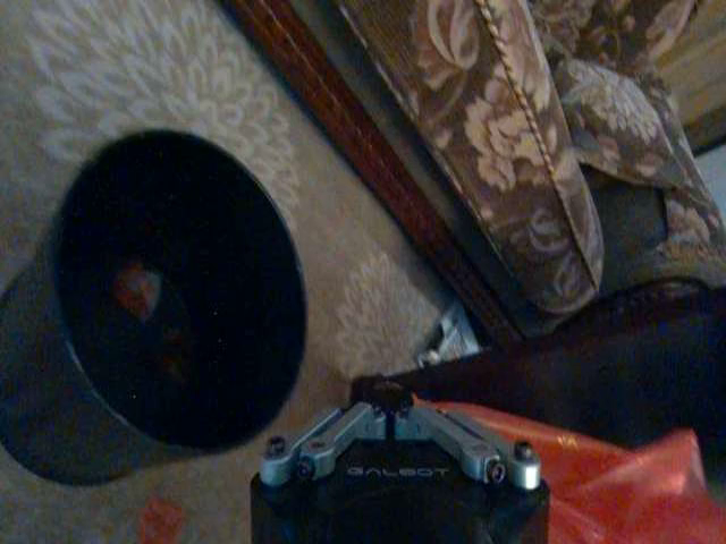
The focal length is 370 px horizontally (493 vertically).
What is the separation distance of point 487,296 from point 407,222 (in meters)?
0.348

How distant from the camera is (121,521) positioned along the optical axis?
42.9cm

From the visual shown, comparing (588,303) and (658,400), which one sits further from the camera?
(588,303)

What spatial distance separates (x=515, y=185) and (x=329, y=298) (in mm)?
422

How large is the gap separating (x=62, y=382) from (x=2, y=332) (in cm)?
12.8

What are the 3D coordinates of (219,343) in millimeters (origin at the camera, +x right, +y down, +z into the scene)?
(-197, 68, 486)

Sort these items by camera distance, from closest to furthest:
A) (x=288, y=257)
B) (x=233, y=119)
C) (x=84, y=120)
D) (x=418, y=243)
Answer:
(x=288, y=257), (x=84, y=120), (x=233, y=119), (x=418, y=243)

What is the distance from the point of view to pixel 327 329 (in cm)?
75.6

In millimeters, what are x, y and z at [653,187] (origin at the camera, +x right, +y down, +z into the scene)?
(798, -185, 1023)

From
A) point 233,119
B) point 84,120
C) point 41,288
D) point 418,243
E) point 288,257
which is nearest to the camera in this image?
point 41,288

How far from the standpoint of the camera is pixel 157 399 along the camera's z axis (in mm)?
466

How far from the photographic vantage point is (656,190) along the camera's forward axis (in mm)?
1019

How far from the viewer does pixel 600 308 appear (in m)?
1.106

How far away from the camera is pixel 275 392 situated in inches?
14.89

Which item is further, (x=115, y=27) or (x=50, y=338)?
(x=115, y=27)

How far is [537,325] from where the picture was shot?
1.213 m

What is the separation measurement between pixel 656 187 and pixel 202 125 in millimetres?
1155

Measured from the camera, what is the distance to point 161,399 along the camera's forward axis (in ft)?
1.538

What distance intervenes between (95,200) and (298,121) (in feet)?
1.783

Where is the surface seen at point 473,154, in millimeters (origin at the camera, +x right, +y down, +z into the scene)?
(201, -173, 701)

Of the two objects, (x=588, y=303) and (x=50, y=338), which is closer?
(x=50, y=338)

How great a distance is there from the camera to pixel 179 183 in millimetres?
393

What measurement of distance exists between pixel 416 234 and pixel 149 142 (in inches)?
29.17
